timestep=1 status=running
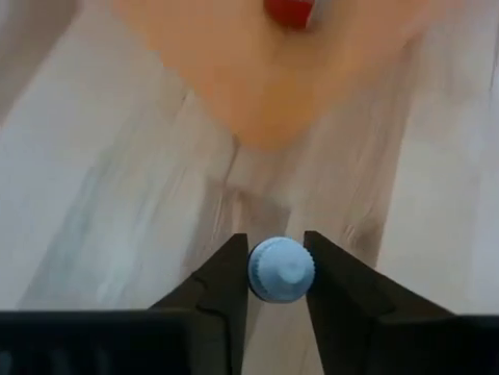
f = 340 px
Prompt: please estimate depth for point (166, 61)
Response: roughly 6.6 inches

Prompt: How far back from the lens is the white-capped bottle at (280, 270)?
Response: roughly 3.3 inches

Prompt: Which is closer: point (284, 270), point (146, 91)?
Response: point (284, 270)

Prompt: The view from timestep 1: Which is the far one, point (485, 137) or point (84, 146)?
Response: point (485, 137)

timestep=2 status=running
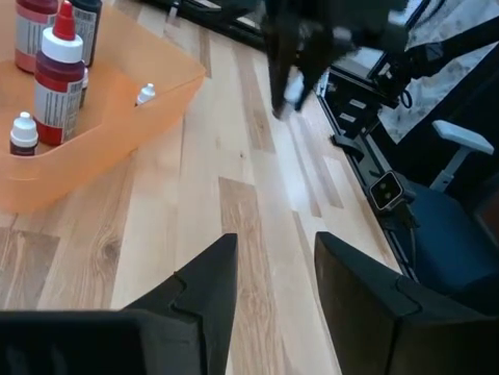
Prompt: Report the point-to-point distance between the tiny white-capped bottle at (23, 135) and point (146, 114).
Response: roughly 4.0 inches

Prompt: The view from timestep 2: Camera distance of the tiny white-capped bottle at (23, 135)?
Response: roughly 10.0 inches

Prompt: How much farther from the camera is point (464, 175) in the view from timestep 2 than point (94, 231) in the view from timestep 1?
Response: 54.4 inches

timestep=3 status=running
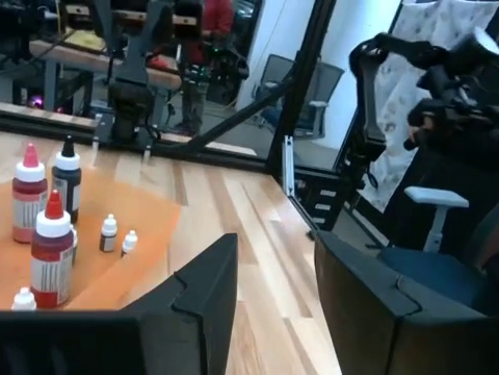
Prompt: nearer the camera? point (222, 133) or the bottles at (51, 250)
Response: the bottles at (51, 250)

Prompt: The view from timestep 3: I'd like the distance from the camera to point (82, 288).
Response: roughly 14.5 inches

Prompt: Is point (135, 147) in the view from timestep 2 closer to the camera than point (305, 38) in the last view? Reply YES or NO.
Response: YES

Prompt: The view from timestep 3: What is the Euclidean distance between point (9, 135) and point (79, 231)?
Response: roughly 14.4 inches

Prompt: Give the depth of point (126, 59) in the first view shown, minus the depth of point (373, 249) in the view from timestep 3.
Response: -99.6 inches

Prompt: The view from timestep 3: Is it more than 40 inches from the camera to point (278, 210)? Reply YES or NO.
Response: NO

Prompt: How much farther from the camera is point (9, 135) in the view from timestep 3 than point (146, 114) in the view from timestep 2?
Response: 13.9 inches

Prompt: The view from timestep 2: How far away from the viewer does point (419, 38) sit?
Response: roughly 111.4 inches

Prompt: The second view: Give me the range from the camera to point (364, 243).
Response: roughly 16.3 inches

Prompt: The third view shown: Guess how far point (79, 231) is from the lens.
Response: roughly 17.9 inches

